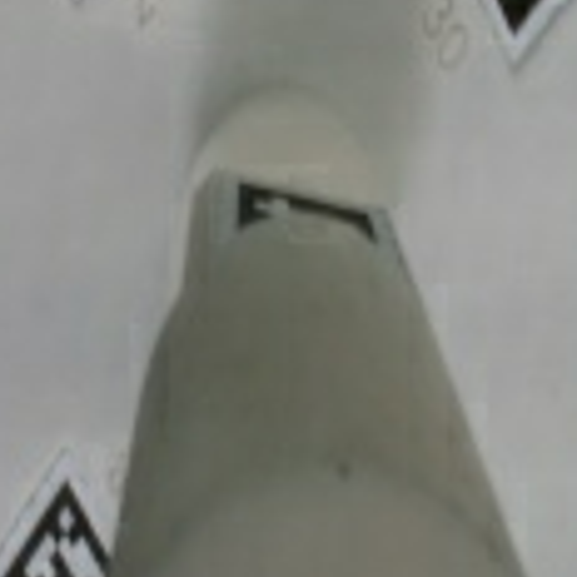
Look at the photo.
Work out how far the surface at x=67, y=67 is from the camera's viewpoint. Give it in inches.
6.2 in

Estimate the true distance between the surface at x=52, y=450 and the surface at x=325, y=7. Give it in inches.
3.0 in

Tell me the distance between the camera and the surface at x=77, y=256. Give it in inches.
6.3 in

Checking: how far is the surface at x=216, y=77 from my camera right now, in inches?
6.2 in

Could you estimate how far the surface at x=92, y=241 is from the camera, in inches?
6.3 in

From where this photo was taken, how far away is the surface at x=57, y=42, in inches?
6.1 in

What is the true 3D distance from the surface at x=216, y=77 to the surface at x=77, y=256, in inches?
1.4 in

